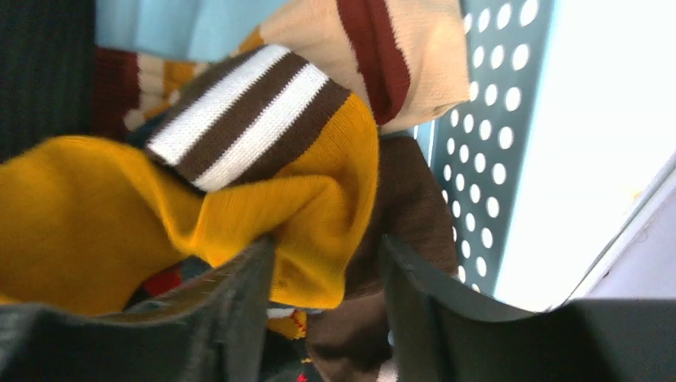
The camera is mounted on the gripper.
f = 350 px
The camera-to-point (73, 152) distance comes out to 0.116 m.
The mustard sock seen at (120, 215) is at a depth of 0.130 m.
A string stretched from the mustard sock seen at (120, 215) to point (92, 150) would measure 0.026 m.
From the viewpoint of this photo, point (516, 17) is 0.127 m away.
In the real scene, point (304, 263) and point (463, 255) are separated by 0.090 m, point to point.
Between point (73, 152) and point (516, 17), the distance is 0.165 m.
